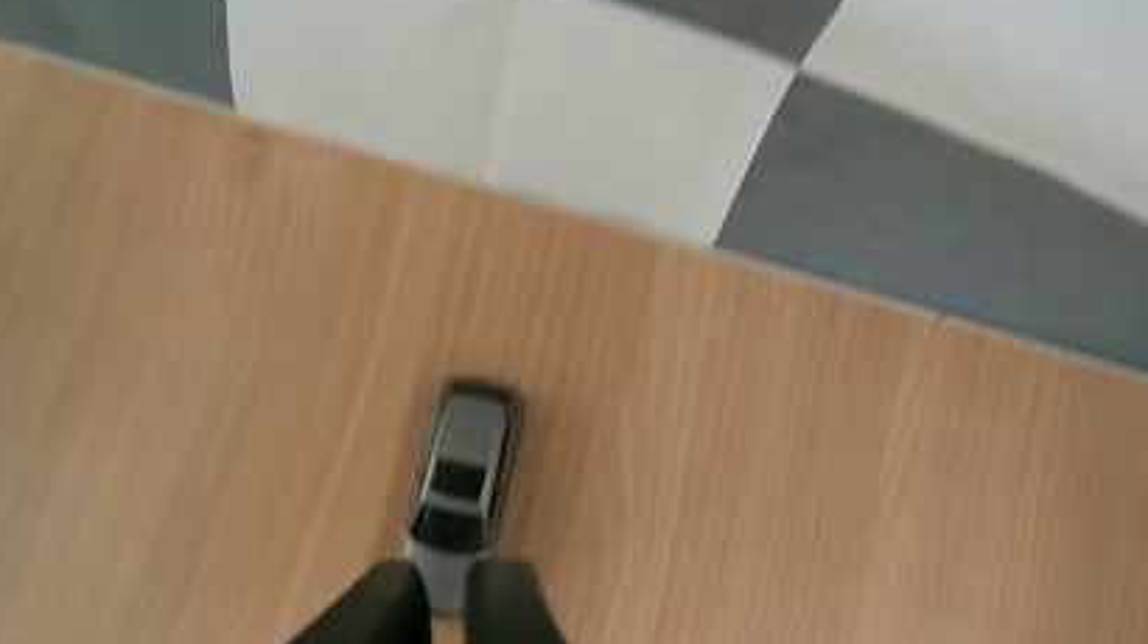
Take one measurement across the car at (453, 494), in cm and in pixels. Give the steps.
Real size ≈ 2.4 cm
Endpoints: (418, 486), (503, 506)
Size in the image = √((503 − 418)² + (506 − 486)²) = 87 px
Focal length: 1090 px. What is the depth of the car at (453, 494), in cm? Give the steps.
Depth = focal length × real size ÷ size in the image = 1090 × 2.4 ÷ 87 = 30.1 cm
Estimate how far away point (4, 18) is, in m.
0.33
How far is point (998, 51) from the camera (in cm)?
24.8
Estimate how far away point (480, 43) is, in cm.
30.2
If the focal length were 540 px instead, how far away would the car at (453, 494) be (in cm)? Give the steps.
Depth = focal length × real size ÷ size in the image = 540 × 2.4 ÷ 87 = 14.9 cm
